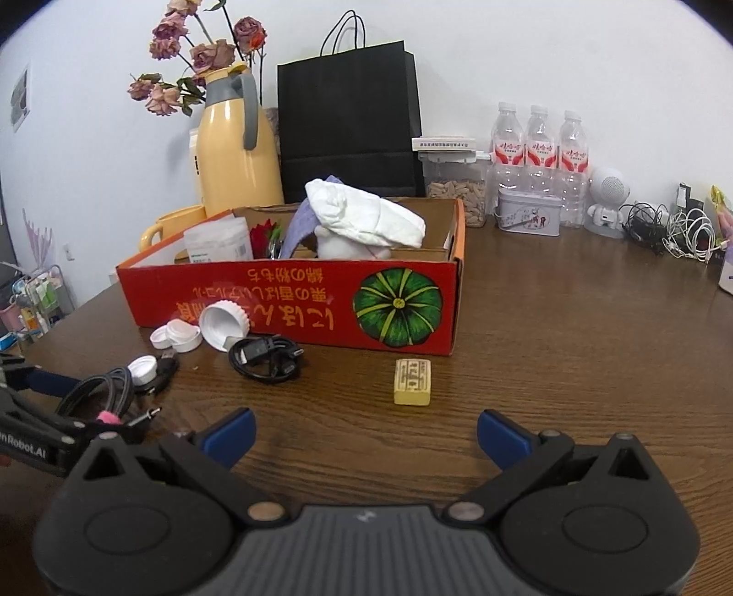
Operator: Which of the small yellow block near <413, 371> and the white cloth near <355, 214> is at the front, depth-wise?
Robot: small yellow block
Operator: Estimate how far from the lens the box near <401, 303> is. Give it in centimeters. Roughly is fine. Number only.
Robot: 22
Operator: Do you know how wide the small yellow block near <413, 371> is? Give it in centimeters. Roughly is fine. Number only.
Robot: 2
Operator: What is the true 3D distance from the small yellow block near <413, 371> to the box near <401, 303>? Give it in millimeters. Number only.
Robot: 45
